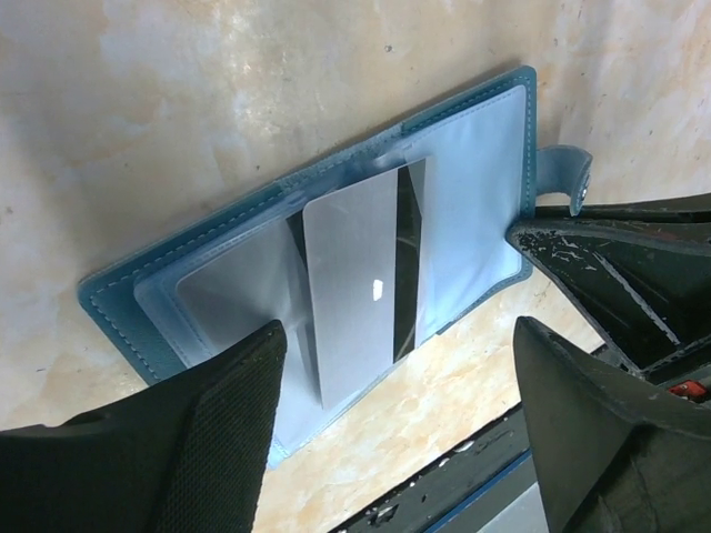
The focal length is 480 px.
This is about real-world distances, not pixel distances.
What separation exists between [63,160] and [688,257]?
18.9cm

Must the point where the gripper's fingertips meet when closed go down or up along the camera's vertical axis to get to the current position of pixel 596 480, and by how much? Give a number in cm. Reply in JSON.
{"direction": "down", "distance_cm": 1.8}

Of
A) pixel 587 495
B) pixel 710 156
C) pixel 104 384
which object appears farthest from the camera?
pixel 710 156

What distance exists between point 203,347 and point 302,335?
3.1 cm

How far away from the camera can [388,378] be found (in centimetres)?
21.3

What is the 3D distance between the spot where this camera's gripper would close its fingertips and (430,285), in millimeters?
44

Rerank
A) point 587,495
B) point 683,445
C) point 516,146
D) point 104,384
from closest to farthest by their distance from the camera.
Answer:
point 683,445 < point 587,495 < point 104,384 < point 516,146

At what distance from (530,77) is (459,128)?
0.036 meters

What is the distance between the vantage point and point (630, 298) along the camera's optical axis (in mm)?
183

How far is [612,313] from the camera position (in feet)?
0.633

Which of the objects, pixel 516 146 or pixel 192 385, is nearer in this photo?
pixel 192 385

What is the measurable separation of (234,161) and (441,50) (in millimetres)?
74

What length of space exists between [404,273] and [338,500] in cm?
13.4

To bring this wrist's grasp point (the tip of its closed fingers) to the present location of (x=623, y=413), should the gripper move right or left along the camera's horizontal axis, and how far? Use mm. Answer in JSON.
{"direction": "right", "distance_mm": 29}

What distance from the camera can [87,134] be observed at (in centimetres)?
11.0

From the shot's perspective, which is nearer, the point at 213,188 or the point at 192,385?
the point at 192,385

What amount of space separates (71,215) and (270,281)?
0.052 meters

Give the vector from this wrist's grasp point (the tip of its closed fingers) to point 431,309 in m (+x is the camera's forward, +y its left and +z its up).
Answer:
(0.048, -0.017, 0.002)

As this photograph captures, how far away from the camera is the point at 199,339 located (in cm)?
14.1

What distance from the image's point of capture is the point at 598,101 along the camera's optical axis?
207 millimetres

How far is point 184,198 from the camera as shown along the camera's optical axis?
12.8 centimetres

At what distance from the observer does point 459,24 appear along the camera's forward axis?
0.486ft

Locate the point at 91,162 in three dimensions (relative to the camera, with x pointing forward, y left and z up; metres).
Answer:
(0.113, 0.059, 0.023)

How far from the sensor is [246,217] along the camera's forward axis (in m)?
0.135

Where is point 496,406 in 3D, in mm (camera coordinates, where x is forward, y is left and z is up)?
(293, -88, -88)

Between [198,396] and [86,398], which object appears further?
[86,398]

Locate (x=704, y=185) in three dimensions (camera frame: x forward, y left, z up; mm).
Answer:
(326, -255, 59)
